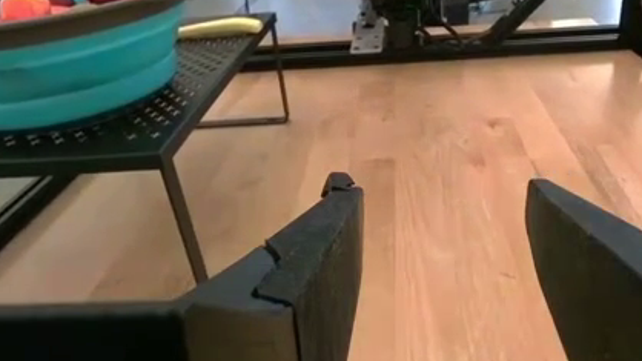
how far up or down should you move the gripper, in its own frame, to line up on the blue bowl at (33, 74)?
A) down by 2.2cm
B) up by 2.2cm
A)
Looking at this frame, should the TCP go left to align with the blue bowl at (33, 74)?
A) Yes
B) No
A)
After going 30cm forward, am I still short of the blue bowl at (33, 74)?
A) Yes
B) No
B)
